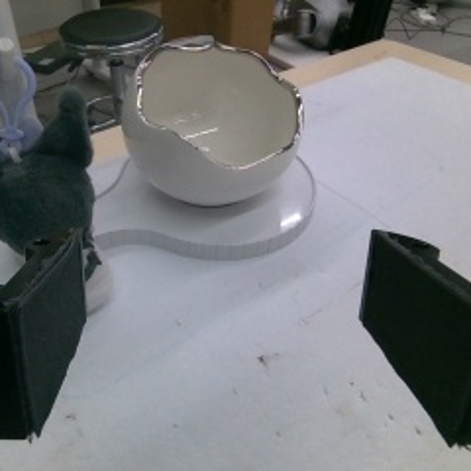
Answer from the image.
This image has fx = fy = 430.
Taking the white eggshell-shaped bowl at (x=212, y=126) as the fixed target, in which direction, right or left, must the grey plush toy travel within the frame?
right
Is the white eggshell-shaped bowl at (x=212, y=126) farther from or closer to the camera than the grey plush toy? State which.
farther
Is the width of the white eggshell-shaped bowl at (x=212, y=126) greater than 30 centimeters? True or false?
false
